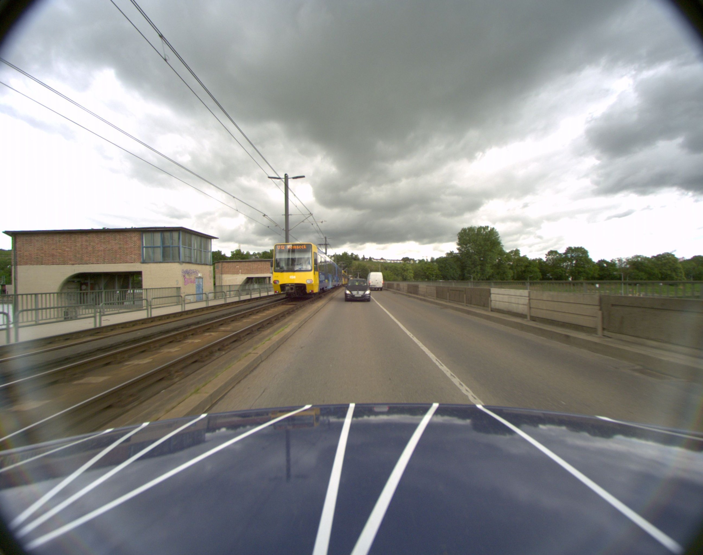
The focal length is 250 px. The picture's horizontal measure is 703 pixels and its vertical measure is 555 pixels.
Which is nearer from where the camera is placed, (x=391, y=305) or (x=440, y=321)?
(x=440, y=321)

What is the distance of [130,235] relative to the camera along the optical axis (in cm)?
1743

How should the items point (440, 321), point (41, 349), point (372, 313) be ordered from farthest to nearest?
1. point (372, 313)
2. point (440, 321)
3. point (41, 349)

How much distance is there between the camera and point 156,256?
17.5 meters

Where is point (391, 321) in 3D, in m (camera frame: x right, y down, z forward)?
(1.51, 1.60, 9.57)

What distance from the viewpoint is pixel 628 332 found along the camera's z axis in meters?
4.61

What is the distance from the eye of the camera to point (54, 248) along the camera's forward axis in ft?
57.5

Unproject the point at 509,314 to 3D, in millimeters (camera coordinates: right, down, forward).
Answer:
(5263, 1158, 8317)

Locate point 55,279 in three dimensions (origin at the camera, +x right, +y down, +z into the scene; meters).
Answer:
(-21.17, -0.08, 17.57)

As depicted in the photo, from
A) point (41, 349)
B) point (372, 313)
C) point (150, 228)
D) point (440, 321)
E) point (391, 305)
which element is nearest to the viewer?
point (41, 349)

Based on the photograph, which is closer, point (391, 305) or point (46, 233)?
point (391, 305)

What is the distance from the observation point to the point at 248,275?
147ft

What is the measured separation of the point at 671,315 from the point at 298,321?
8666 millimetres

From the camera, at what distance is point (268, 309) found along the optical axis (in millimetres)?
12254

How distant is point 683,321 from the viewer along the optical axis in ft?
12.7

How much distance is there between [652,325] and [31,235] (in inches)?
1231

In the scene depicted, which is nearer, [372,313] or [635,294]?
[635,294]

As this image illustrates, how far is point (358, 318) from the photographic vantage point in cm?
1052

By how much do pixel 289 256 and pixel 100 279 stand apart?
690 inches

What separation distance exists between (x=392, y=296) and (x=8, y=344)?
2096cm

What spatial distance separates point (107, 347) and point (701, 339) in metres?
10.6

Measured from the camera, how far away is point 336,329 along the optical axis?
8.13 m

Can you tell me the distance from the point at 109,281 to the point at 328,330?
22.5 meters
